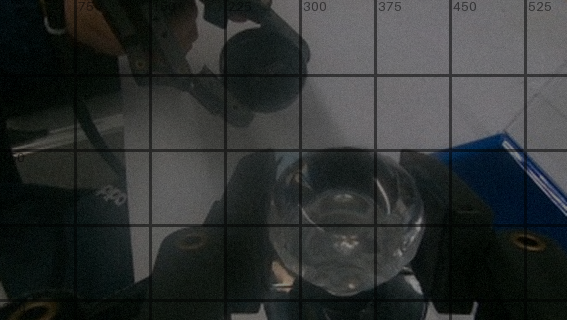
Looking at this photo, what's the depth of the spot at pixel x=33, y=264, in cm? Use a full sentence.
The camera sees the spot at pixel x=33, y=264 at a depth of 27.8 cm.
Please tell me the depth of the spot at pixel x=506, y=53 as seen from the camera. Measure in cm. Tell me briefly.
The spot at pixel x=506, y=53 sits 35.1 cm from the camera.
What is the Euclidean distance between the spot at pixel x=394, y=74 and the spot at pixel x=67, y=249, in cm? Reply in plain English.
Straight-line distance, the spot at pixel x=394, y=74 to the spot at pixel x=67, y=249: 31.2 cm.
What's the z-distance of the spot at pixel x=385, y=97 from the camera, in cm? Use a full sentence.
The depth at the spot at pixel x=385, y=97 is 31.9 cm.
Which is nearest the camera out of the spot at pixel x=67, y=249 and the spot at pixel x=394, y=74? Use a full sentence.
Between the spot at pixel x=67, y=249 and the spot at pixel x=394, y=74, the lens is nearest to the spot at pixel x=67, y=249.
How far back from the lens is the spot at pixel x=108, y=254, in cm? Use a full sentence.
The z-distance from the camera to the spot at pixel x=108, y=254 is 29.0 cm.
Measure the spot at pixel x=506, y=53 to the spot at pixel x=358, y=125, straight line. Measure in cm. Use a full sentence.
Taking depth into account, the spot at pixel x=506, y=53 and the spot at pixel x=358, y=125 are 18.3 cm apart.
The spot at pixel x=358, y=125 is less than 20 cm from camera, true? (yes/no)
No.
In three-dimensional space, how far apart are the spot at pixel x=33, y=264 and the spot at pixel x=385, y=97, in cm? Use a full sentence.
The 3D distance between the spot at pixel x=33, y=264 and the spot at pixel x=385, y=97 comes to 30.3 cm.
